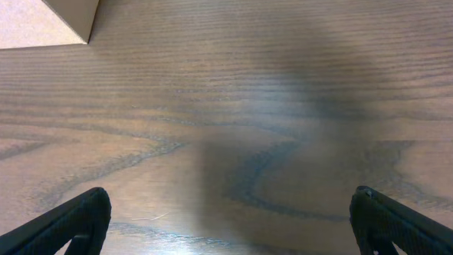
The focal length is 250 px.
**How far must the end effector travel sideways and vertically to aim directly at the box at column 40, row 9? No need to be exact. Answer in a sentence.**
For a straight-on approach to the box at column 40, row 9, shift the end effector 6 inches left and 3 inches up.

**How far back from the lens is the box at column 40, row 9? No need to be exact. Answer in a sentence.**
From the lens, the box at column 40, row 9 is about 8 inches away.

